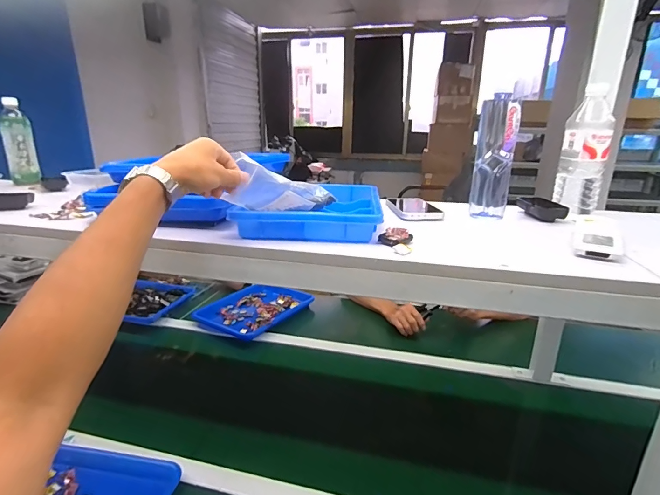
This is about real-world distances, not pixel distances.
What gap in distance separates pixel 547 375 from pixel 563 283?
54.6cm

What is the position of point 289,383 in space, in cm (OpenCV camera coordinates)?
(-13.4, 44.8, 122.3)

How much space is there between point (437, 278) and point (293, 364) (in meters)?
0.87

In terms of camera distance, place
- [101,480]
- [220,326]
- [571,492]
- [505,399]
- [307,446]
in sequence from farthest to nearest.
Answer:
[307,446] > [220,326] > [505,399] > [571,492] > [101,480]

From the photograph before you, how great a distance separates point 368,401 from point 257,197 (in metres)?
0.89

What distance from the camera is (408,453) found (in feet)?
3.64

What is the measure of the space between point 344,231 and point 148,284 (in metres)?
0.99

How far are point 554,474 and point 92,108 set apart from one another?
2778mm

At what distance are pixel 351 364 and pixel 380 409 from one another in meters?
0.16

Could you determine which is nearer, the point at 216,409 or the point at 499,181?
the point at 499,181

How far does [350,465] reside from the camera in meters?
1.18

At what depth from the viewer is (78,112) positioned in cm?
219.2

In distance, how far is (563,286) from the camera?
0.42 m

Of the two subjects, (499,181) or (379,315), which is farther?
(379,315)

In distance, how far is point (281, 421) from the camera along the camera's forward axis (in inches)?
48.05

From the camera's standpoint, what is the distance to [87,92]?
2.20 metres

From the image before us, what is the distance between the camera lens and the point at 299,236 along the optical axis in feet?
1.76

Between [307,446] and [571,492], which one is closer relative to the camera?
[571,492]

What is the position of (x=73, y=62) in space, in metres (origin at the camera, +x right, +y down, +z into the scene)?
(-1.401, -1.010, 2.036)

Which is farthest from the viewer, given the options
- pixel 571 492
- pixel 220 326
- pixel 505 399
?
pixel 220 326

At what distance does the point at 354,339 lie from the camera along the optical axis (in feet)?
3.80

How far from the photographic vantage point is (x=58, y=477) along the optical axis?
61.4 cm

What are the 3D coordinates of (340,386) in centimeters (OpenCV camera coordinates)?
(3.3, 45.9, 122.5)
